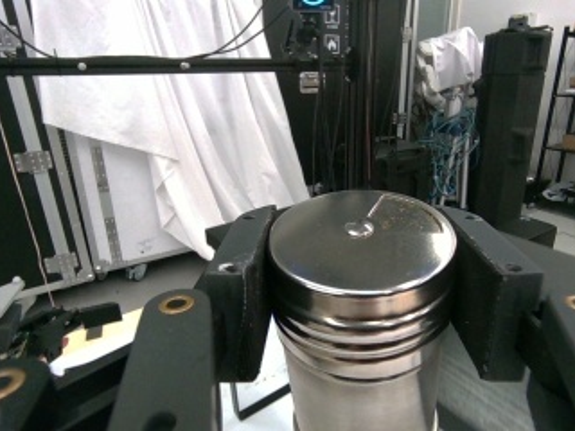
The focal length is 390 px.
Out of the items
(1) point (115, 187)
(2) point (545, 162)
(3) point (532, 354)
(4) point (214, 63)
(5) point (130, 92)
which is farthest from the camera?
(2) point (545, 162)

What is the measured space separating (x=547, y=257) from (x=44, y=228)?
185.9 cm

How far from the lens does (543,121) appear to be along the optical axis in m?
2.705

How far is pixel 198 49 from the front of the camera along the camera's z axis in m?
1.775

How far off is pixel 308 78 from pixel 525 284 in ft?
7.008

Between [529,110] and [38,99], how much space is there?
2.393m

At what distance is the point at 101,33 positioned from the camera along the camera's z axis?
1.545m

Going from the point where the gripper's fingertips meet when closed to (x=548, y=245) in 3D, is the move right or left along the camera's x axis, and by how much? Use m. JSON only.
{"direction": "right", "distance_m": 1.134}

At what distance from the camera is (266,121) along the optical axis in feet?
6.437

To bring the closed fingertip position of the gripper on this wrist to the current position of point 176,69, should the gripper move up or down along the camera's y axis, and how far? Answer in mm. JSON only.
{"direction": "up", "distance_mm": 406}

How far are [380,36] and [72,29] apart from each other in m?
1.587

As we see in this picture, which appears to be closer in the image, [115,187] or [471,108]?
[115,187]

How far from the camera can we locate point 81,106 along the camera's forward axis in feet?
5.289

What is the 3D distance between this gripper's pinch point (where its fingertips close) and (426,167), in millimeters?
2189

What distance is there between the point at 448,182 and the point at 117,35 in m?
1.835

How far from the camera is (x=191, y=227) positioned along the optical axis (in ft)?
6.148

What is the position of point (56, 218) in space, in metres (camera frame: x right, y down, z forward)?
(-0.959, 0.011, 1.706)

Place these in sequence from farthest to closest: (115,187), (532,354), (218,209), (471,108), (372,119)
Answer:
1. (471,108)
2. (218,209)
3. (115,187)
4. (372,119)
5. (532,354)

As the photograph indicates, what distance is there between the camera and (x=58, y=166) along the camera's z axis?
1.654 m

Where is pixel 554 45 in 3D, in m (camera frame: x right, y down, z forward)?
(1.877, -1.197, 2.579)

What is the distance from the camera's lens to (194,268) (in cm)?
207.8

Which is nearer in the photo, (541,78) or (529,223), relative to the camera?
(529,223)

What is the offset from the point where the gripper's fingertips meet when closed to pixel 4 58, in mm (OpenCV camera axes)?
(-667, -369, 838)

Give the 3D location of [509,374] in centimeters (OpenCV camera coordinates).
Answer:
(4.2, 3.0, 7.0)

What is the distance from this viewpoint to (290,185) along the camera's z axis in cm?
209.1

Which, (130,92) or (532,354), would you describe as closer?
(532,354)

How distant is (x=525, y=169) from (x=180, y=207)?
1.973 meters
